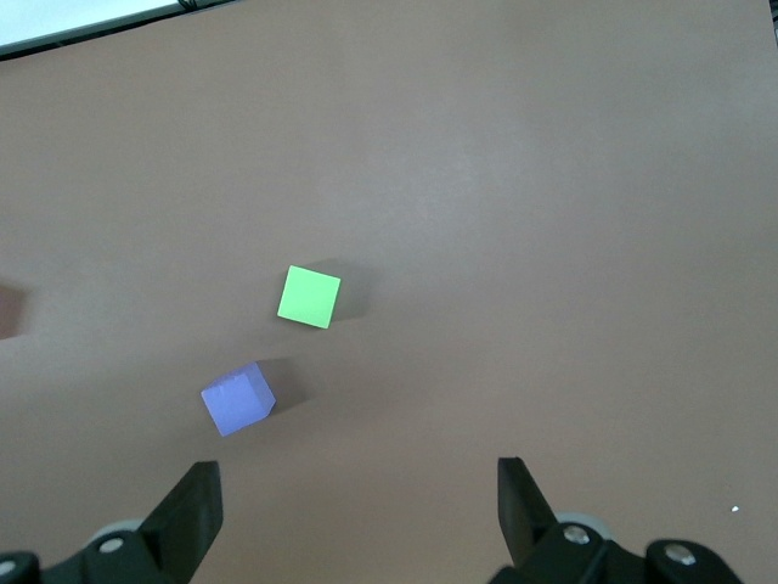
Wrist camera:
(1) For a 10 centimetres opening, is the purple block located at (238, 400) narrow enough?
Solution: Yep
